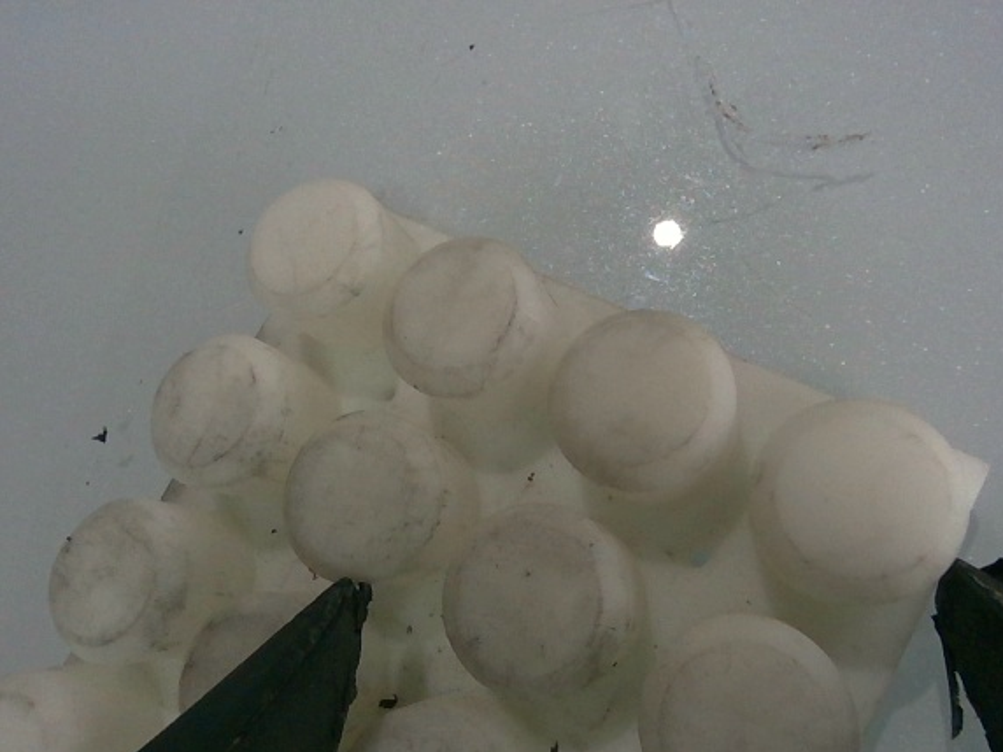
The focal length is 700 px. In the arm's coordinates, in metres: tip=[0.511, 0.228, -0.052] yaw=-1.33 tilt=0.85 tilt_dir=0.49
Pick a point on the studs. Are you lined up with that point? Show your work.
Studs: at (644, 402)
Spot straight below the gripper: (616, 585)
Offset right in the picture ≈ 0.006 m
Offset up in the picture ≈ 0.024 m
Picture right, in the arm's axes = (cos(yaw), sin(yaw)) = (cos(-1.33), sin(-1.33)) = (0.238, -0.971)
Picture up, in the arm's axes = (-sin(yaw), cos(yaw)) = (0.971, 0.238)
Move = offset right * picture right + offset up * picture up = 0.006 * (0.238, -0.971) + 0.024 * (0.971, 0.238) = (0.025, 0.000) m
Target = tip + move = (0.511, 0.228) + (0.025, 0.000) = (0.536, 0.228) m
Length of the move = sqrt(0.025^2 + 0.000^2) = 0.025 m
Lined up (within 0.02 m)? 0.025 >= 0.02, so no
